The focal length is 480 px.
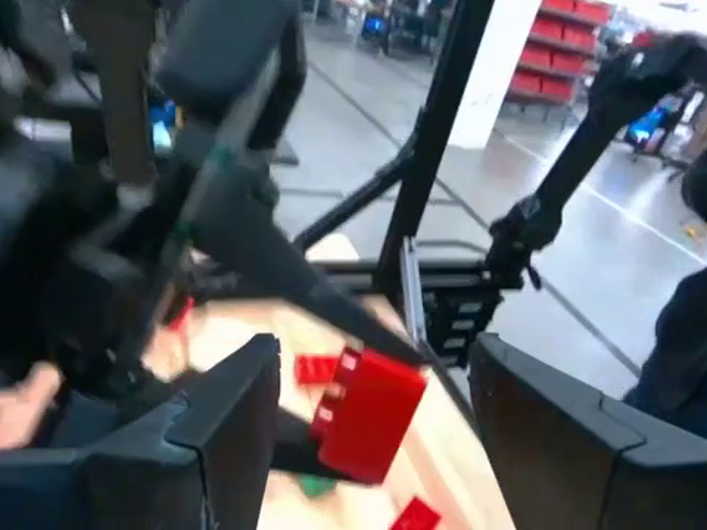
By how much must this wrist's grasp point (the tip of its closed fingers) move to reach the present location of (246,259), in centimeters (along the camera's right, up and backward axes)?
(-3.4, 2.1, -1.8)

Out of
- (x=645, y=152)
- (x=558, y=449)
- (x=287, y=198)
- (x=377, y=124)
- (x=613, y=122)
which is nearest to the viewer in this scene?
(x=558, y=449)

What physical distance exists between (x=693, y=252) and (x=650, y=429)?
173.56 inches

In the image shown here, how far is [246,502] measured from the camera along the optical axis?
7.6 cm

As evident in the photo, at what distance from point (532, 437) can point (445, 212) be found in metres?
3.12

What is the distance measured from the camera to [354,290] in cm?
74.3

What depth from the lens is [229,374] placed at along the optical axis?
0.265 feet

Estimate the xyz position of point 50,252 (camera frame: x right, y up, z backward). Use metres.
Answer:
(-0.077, 0.003, -0.116)

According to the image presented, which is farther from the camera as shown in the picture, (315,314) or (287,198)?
(287,198)

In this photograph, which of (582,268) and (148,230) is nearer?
(148,230)

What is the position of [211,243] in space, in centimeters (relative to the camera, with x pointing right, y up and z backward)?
(-3.8, 0.6, -12.4)

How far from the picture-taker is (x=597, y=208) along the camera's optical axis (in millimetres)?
4010

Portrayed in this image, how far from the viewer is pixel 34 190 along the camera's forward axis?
0.09m

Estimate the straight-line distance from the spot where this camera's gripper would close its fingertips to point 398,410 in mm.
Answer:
27

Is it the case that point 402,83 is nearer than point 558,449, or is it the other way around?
point 558,449

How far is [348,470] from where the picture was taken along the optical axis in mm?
131

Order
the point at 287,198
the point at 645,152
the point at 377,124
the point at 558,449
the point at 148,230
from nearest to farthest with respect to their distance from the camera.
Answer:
the point at 558,449 < the point at 148,230 < the point at 287,198 < the point at 377,124 < the point at 645,152

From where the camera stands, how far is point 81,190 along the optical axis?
0.12 m

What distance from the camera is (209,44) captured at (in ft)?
0.38

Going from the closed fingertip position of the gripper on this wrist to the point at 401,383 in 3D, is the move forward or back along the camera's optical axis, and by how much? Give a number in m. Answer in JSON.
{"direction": "forward", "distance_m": 0.018}

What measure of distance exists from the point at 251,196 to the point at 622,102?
66.4 cm

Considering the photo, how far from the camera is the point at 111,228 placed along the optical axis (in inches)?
4.80

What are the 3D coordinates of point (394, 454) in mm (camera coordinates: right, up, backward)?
(11, -51, -129)

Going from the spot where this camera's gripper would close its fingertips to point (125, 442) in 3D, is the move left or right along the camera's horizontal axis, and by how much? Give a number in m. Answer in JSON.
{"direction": "left", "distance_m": 0.034}

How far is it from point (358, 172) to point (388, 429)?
134.80 inches

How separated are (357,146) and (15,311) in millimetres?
3935

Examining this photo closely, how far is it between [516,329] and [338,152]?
2054 millimetres
